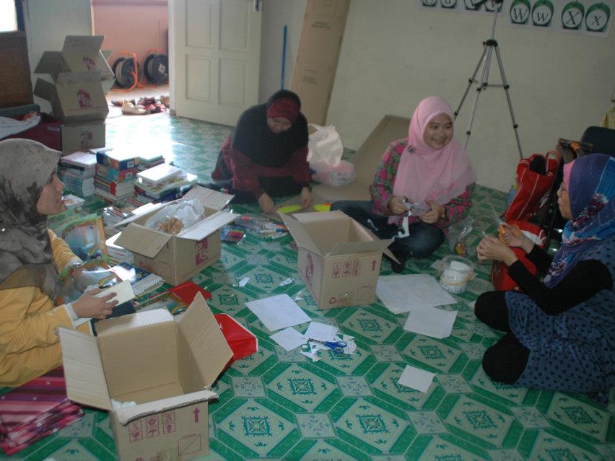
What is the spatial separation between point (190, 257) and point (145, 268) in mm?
257

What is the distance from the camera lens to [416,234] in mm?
3107

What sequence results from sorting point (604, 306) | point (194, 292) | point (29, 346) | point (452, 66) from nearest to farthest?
point (29, 346) < point (604, 306) < point (194, 292) < point (452, 66)

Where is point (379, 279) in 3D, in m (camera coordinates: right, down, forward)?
(0.41, 0.28, 2.91)

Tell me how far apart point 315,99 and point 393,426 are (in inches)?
144

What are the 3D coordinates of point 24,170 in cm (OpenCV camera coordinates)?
(-93, -20, 166)

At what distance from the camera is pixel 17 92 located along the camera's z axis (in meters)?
3.99

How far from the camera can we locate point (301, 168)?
3.68m

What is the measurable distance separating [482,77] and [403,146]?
1.63 meters

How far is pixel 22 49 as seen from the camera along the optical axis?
3936 mm

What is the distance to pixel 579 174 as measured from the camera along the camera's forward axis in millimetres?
1976

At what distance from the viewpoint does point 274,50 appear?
532 cm

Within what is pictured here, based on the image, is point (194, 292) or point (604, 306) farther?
point (194, 292)

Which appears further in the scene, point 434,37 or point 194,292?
point 434,37

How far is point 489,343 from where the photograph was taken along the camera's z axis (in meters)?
2.47

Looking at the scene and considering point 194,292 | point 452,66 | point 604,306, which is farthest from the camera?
point 452,66

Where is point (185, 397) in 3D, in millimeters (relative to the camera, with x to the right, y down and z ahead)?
(-366, 500, 1514)

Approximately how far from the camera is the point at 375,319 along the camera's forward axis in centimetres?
255

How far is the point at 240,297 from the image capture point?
2.62 metres

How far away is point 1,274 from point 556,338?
2.09 m

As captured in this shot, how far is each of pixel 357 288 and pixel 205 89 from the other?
147 inches

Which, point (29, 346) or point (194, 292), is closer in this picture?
point (29, 346)

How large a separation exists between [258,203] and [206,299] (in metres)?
1.17
